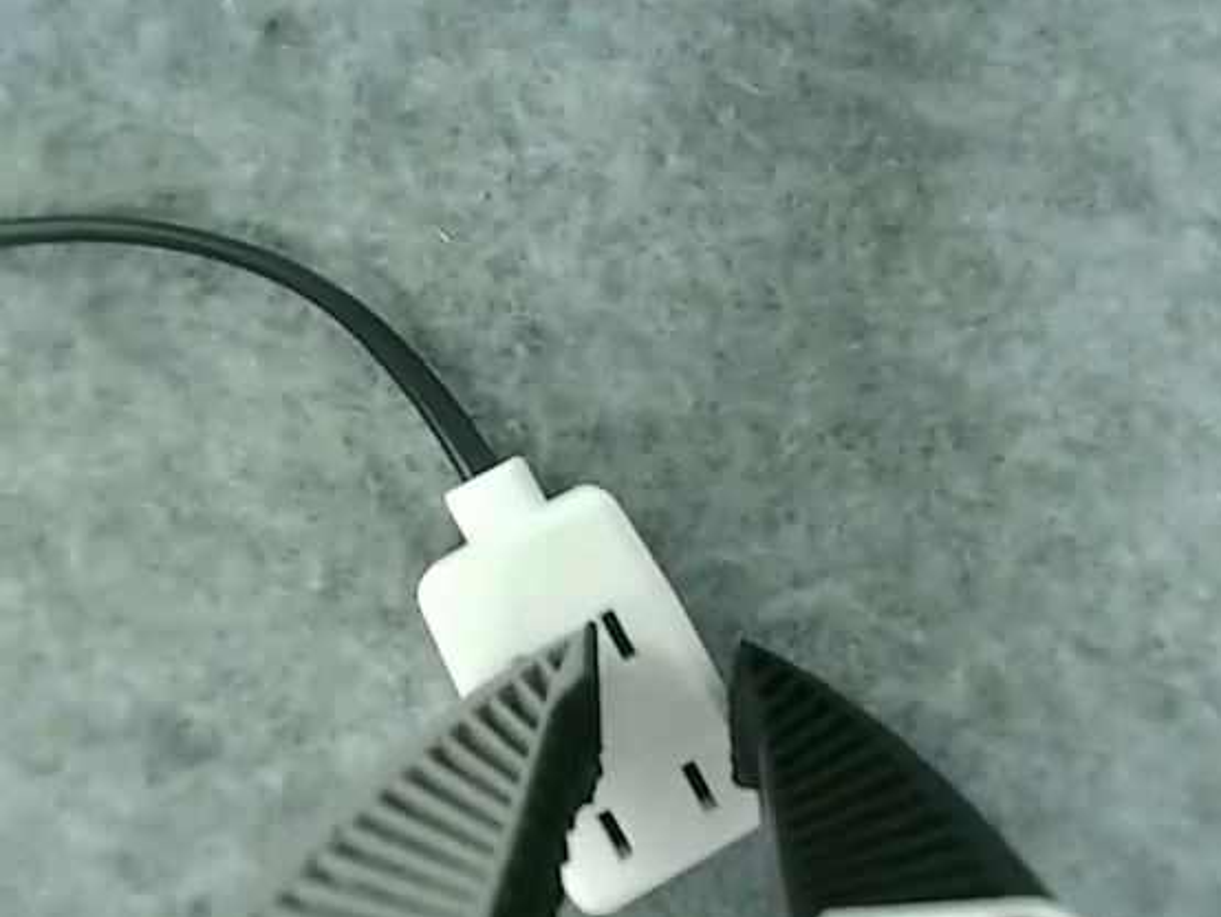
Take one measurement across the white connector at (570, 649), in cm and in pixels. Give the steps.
True size ≈ 5.7 cm
Edge pixels: (477, 476), (687, 866)
Size in pixels = √((687 − 477)² + (866 − 476)²) = 443 px
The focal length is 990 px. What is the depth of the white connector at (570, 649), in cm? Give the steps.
Depth = focal length × true size / size in pixels = 990 × 5.7 / 443 = 12.7 cm
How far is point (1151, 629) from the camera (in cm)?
15.5
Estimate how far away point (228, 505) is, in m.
0.133
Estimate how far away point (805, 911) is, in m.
0.081
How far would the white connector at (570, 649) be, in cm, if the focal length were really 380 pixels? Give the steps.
Depth = focal length × true size / size in pixels = 380 × 5.7 / 443 = 4.9 cm
